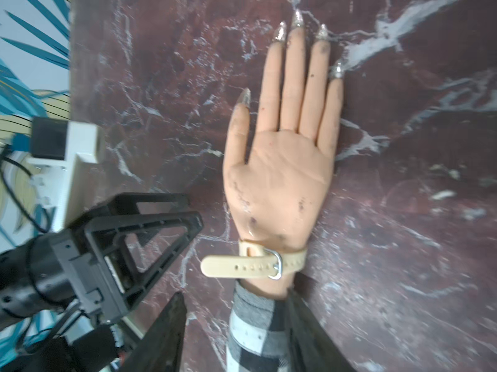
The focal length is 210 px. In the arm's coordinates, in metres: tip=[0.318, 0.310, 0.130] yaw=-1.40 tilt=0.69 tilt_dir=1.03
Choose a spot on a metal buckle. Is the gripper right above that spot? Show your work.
Metal buckle: at (277, 266)
Spot straight below the gripper: (287, 252)
Error right in the picture ~ -0.005 m
Error up in the picture ~ -0.007 m
Picture right, in the arm's axes = (cos(yaw), sin(yaw)) = (cos(-1.40), sin(-1.40)) = (0.170, -0.985)
Picture up, in the arm's axes = (-sin(yaw), cos(yaw)) = (0.985, 0.170)
Move = error right * picture right + error up * picture up = -0.005 * (0.170, -0.985) + (-0.007) * (0.985, 0.170) = (-0.008, 0.004) m
Target = tip + move = (0.318, 0.310) + (-0.008, 0.004) = (0.310, 0.314) m
Distance to move = sqrt((-0.008)**2 + 0.004**2) = 0.009 m
Lined up (within 0.02 m)? 0.009 < 0.02, so yes
